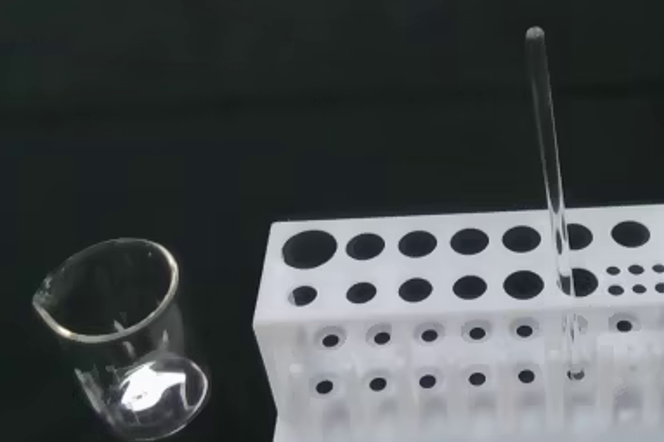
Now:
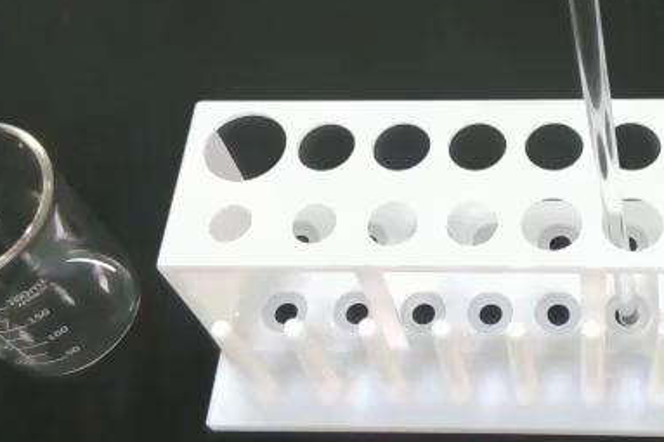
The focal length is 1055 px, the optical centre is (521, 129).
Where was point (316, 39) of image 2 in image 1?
[335, 203]
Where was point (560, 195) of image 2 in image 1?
[528, 268]
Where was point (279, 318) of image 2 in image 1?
[322, 390]
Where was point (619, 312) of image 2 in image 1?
[571, 371]
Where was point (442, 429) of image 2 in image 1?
out of view
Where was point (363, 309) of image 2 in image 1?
[382, 382]
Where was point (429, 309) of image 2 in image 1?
[431, 380]
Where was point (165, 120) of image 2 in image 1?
[225, 263]
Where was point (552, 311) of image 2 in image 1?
[522, 375]
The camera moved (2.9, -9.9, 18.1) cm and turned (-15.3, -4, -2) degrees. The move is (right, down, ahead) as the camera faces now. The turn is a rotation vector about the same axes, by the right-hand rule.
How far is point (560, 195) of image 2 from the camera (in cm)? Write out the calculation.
Match in image 1: (528, 268)
Lens distortion: small
Corrected for the turn = (528, 268) rotated by (15.3, 4, 2) degrees = (602, -14)
Disparity in y = -14 - 195 = -209 px
Pixels from centre = -14 - 129 = -143 px
Depth = (focal length * move down - pixels from centre * move ahead) / disparity = (1055 * (-9.9) - (-143) * 18.1) / (-209) = (-10444.5 - (-2588.3)) / (-209) = -7856.2 / (-209) = 37.6 cm
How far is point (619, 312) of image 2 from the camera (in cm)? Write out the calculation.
Match in image 1: (571, 371)
Lens distortion: small
Corrected for the turn = (571, 371) rotated by (15.3, 4, 2) degrees = (640, 88)
Disparity in y = 88 - 312 = -224 px
Pixels from centre = 88 - 129 = -41 px
Depth = (focal length * move down - pixels from centre * move ahead) / disparity = (1055 * (-9.9) - (-41) * 18.1) / (-224) = (-10444.5 - (-742.1)) / (-224) = -9702.4 / (-224) = 43.3 cm
